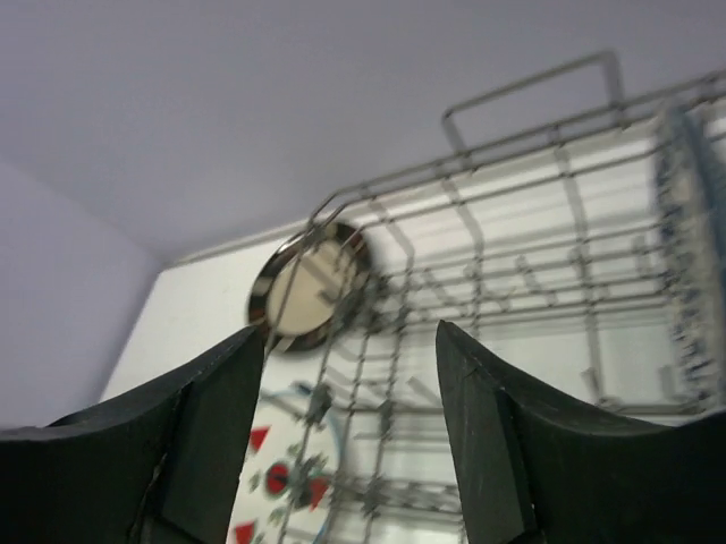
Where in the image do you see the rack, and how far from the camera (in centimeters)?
[511,261], 51.2 centimeters

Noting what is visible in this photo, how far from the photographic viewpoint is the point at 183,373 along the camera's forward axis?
10.0cm

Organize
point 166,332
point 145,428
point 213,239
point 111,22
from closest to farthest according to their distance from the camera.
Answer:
point 145,428 → point 111,22 → point 166,332 → point 213,239

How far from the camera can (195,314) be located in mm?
797

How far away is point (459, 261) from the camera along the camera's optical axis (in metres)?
0.552

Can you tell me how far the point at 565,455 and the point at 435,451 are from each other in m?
0.417

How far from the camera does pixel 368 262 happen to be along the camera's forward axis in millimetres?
613

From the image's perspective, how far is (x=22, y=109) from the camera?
2.219 ft

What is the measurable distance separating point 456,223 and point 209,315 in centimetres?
45.1

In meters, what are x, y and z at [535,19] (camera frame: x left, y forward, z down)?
(-0.173, 0.449, -0.259)

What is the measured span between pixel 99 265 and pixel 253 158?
0.444 metres

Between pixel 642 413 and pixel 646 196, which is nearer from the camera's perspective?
pixel 642 413

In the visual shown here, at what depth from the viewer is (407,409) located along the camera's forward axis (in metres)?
0.453

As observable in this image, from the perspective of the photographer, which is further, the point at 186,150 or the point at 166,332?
the point at 166,332

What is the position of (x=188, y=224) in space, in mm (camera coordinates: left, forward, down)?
(341, 865, -97)

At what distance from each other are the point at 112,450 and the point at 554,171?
57.8cm

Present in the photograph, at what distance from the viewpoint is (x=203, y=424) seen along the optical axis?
94mm

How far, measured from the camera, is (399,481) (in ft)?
1.414
